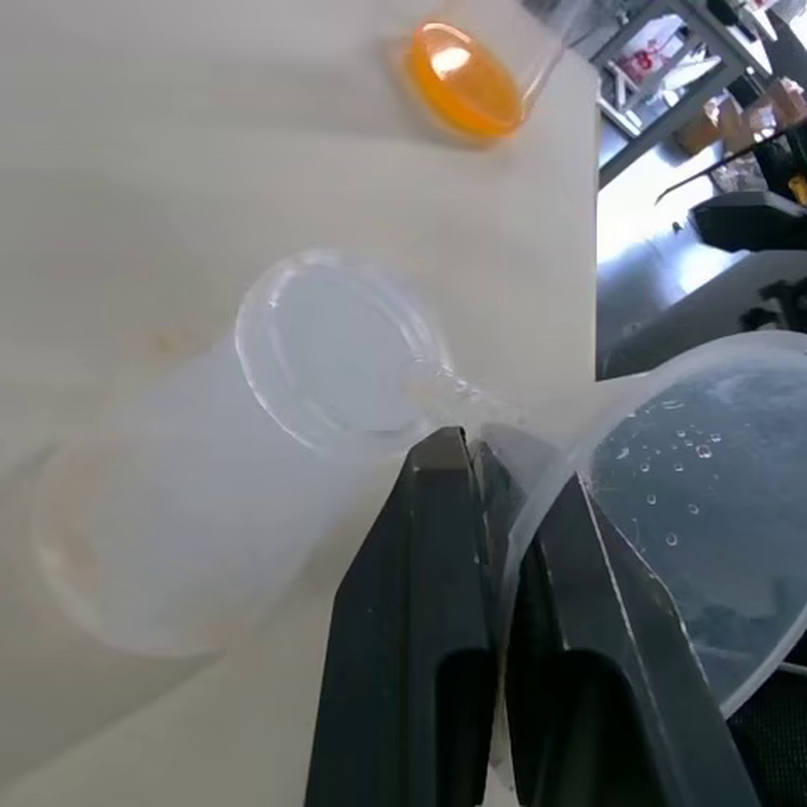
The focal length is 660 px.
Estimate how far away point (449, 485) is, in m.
0.072
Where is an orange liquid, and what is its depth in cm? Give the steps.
Pixel: (458, 76)
Edge pixels: (414, 34), (511, 131)
Span in pixels = √((511 - 414)² + (131 - 34)²) = 137 px
Real span ≈ 8.6 cm
Depth = focal length × real span / span in pixels = 660 × 8.6 / 137 = 41.4 cm
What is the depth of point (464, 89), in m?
0.417
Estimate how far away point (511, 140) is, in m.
0.439
